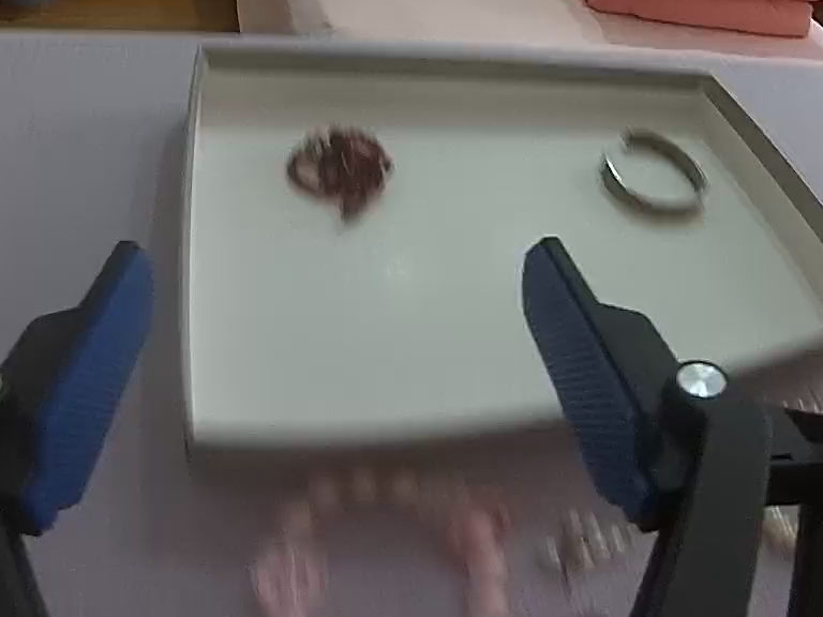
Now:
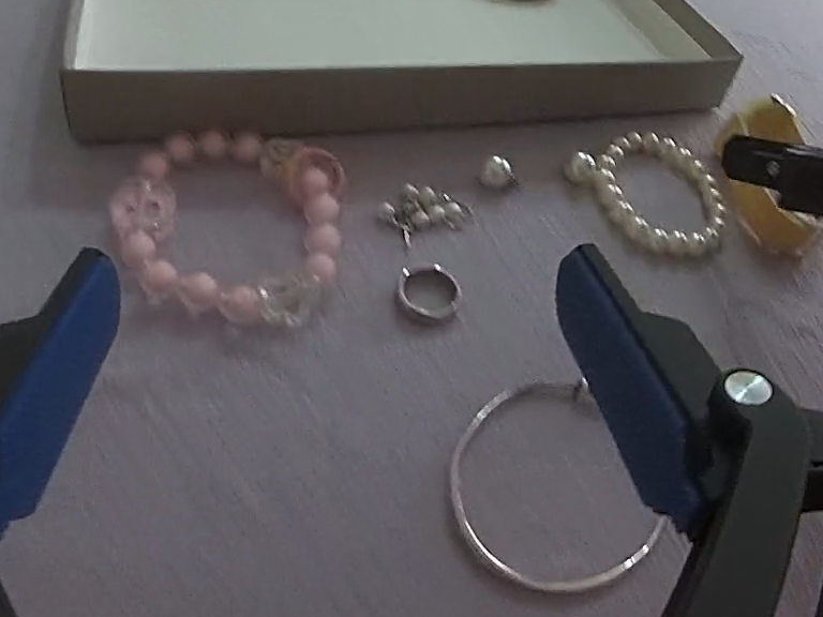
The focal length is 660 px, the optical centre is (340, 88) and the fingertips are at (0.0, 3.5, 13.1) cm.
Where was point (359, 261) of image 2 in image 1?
[521, 614]
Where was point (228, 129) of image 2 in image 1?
[378, 462]
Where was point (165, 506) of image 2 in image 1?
out of view
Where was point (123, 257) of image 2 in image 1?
out of view
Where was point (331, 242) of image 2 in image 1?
[498, 609]
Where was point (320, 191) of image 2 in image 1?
[486, 549]
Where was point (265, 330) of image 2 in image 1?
out of view
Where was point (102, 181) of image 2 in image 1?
[236, 530]
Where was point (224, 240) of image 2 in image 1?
[380, 601]
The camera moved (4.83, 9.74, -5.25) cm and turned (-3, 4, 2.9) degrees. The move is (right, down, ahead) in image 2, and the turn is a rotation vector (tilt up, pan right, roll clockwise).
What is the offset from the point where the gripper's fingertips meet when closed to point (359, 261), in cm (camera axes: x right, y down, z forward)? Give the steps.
In image 1: (521, 614)
Lens distortion: too large to triangulate
Depth by eye ~ 21.9 cm
Right of the camera ~ 0.6 cm
Down from the camera ~ 5.9 cm
From the fingertips = (right, down, depth) - fingertips = (0.6, 5.9, 21.9) - (0.0, 3.5, 13.1) = (0.6, 2.4, 8.8) cm
Would closing now pinch that exact spot? no
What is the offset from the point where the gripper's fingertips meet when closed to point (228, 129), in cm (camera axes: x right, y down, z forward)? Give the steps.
In image 1: (378, 462)
Lens distortion: too large to triangulate
Depth by eye ~ 25.0 cm
Right of the camera = (x - centre x) * depth / focal length = (228 - 340) * 25.0 / 660 = -4.2 cm
Down from the camera = (y - centre y) * depth / focal length = (129 - 88) * 25.0 / 660 = 1.6 cm
From the fingertips = (right, down, depth) - fingertips = (-4.2, 1.6, 25.0) - (0.0, 3.5, 13.1) = (-4.2, -1.9, 11.9) cm
Would closing now pinch that exact spot? no
